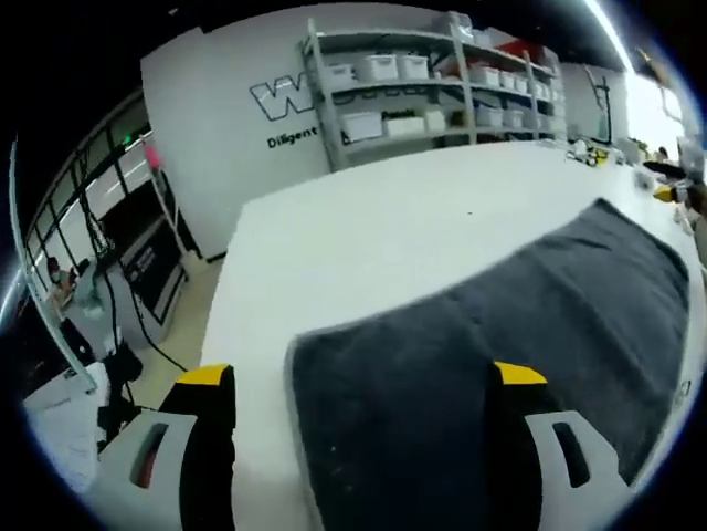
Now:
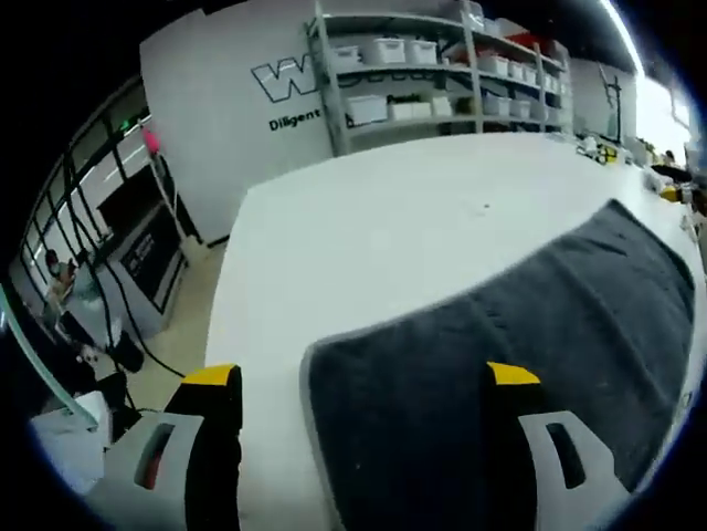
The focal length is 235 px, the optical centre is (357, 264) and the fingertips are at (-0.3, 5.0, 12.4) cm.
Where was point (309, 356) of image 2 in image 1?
[292, 348]
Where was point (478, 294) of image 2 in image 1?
[458, 290]
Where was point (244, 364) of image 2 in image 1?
[236, 364]
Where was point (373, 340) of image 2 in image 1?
[355, 333]
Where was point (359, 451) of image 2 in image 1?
[343, 444]
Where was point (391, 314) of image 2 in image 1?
[373, 310]
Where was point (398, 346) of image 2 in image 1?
[377, 338]
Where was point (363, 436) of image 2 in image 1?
[347, 428]
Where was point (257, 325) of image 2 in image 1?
[252, 325]
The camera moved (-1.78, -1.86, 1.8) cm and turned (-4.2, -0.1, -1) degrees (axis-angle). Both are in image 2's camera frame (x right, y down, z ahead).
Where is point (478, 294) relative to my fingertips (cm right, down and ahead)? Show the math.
Match in image 1: (458, 290)
Lens distortion: too large to triangulate
Depth by eye ~ 22.9 cm
Right of the camera ~ 13.1 cm
Down from the camera ~ 3.3 cm
From the fingertips = (right, down, depth) - fingertips = (13.1, 3.3, 22.9) - (-0.3, 5.0, 12.4) = (13.4, -1.7, 10.5) cm
Would the fingertips close on that exact spot? no
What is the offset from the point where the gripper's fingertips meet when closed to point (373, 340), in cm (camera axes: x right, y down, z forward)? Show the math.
Match in image 1: (355, 333)
Lens distortion: small
Corrected for the turn = (355, 333) rotated by (4.2, 0.1, 1) degrees = (354, 315)
Disparity in y = 315 - 340 = -25 px
Pixels from centre = 315 - 264 = 51 px
Depth = (focal length * move down - pixels from centre * move ahead) / disparity = (235 * (-1.86) - 51 * 1.8) / (-25) = (-437.1 - 91.8) / (-25) = -528.9 / (-25) = 21.2 cm
Right of the camera ~ 1.5 cm
Down from the camera ~ 7.1 cm
From the fingertips = (right, down, depth) - fingertips = (1.5, 7.1, 21.2) - (-0.3, 5.0, 12.4) = (1.8, 2.1, 8.8) cm
Would the fingertips close on that exact spot? no
